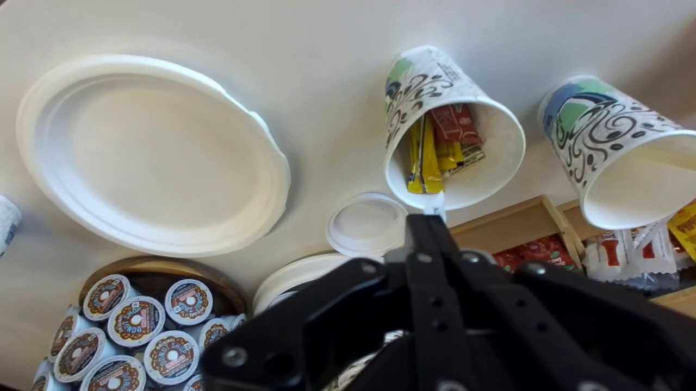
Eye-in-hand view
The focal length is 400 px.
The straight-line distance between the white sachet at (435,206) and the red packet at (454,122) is 6.2 cm.
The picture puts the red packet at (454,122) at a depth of 28.7 cm.
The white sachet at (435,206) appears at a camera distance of 28.0 cm.
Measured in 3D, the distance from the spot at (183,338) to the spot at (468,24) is 38.6 cm.
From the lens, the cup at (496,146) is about 27.6 cm away.
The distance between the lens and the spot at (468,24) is 30.5 cm.
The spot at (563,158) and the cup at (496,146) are 7.6 cm apart.
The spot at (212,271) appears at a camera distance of 47.4 cm.
